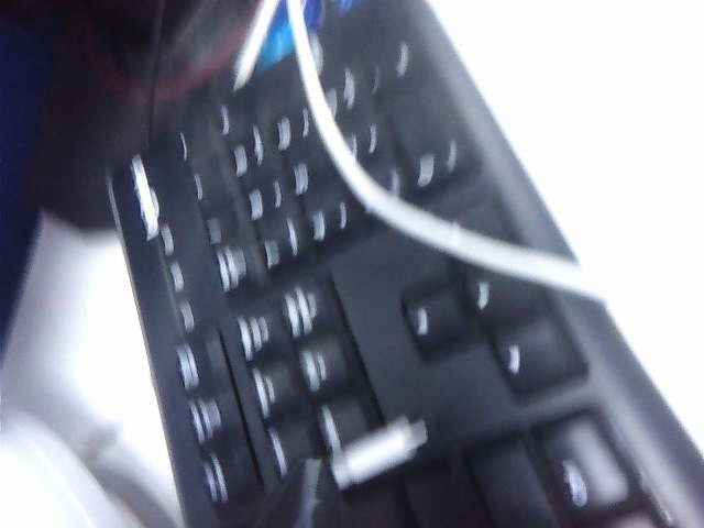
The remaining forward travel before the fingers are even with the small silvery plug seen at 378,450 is 3 cm.
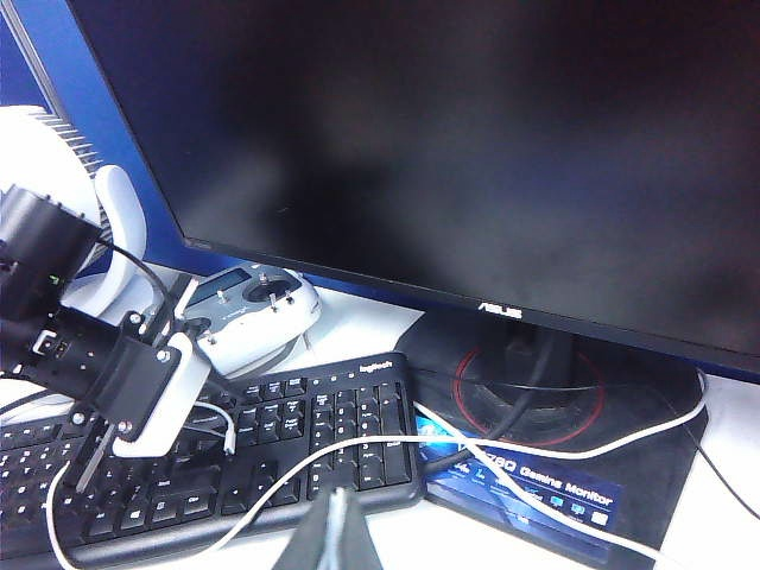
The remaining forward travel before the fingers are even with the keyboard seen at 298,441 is 24 cm.
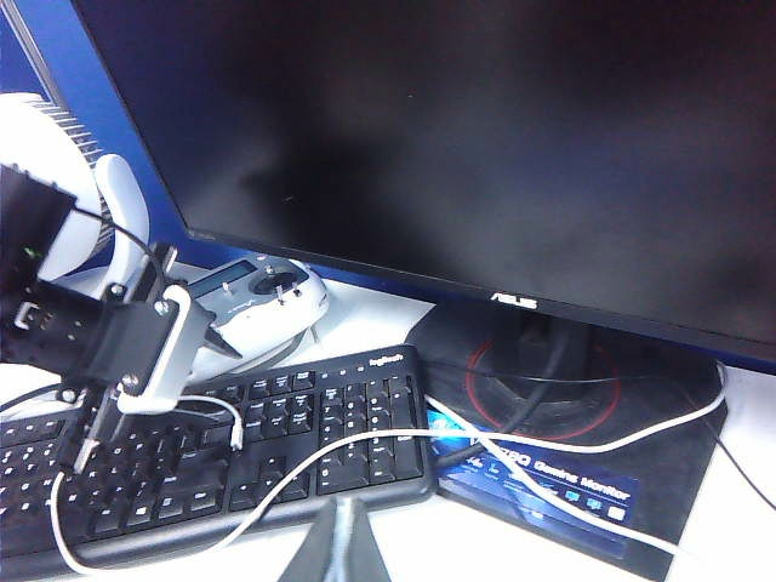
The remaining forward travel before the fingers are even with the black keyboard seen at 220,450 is 24 cm.
